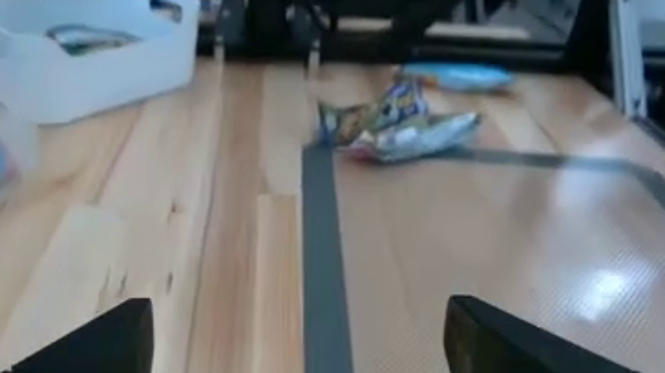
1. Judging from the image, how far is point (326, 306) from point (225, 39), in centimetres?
Approx. 42.1 centimetres.
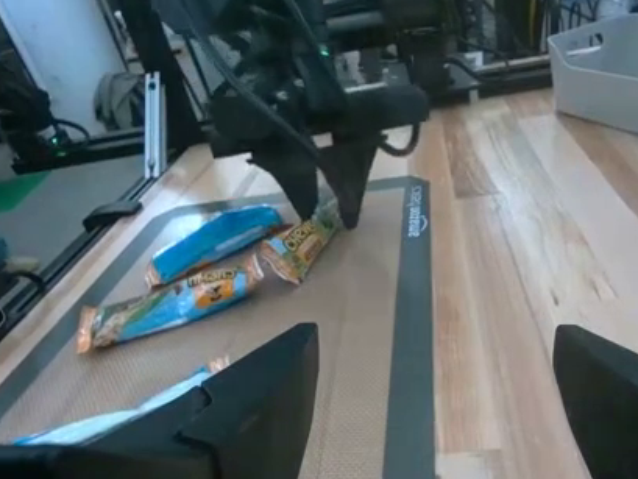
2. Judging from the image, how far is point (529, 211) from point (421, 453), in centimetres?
Approx. 24.2 centimetres.
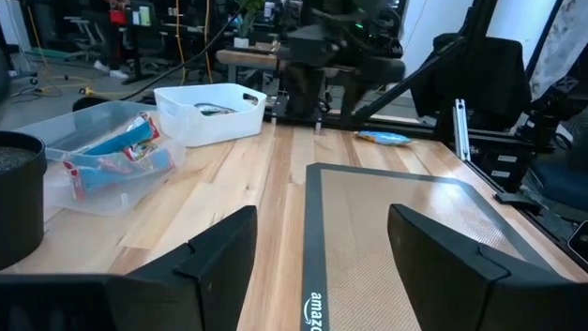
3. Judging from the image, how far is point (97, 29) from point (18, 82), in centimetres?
Approx. 132.8 centimetres.
